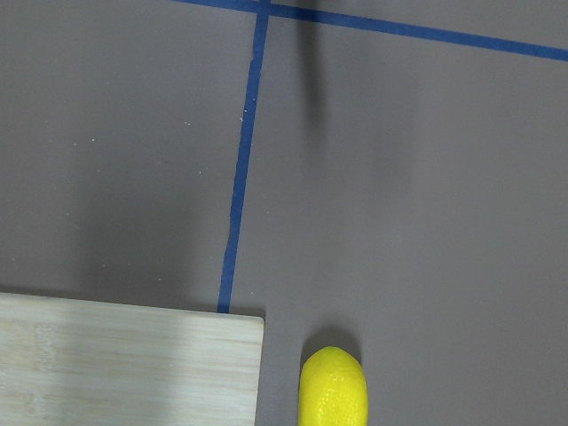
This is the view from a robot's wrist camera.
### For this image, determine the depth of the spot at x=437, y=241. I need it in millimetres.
353 mm

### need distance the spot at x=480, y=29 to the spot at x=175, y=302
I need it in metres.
0.350 m

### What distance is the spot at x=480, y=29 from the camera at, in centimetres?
35.4 cm

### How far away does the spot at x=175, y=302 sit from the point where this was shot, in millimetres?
343 mm

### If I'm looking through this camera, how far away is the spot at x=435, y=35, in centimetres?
35.1 cm

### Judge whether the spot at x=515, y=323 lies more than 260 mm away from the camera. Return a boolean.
true

